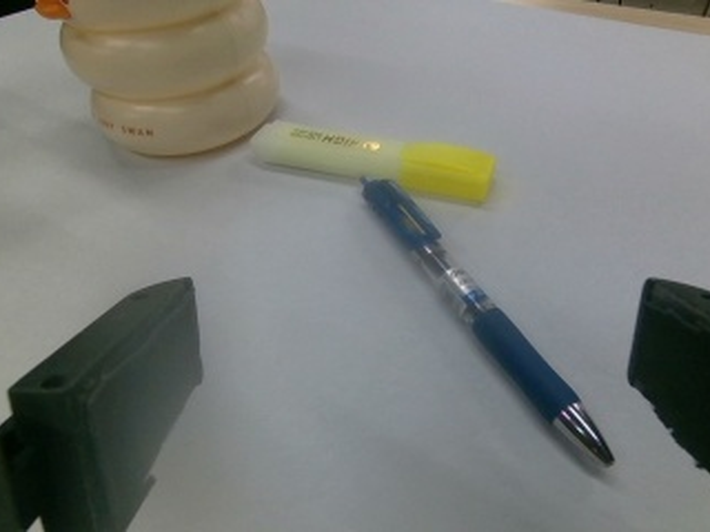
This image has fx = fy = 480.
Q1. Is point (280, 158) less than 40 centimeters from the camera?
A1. Yes.

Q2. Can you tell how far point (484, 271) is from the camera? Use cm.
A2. 18.2

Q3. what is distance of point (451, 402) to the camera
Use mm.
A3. 145

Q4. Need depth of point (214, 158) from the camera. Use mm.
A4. 256

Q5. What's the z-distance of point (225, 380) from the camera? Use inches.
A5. 6.2

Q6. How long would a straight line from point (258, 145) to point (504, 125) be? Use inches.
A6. 5.1

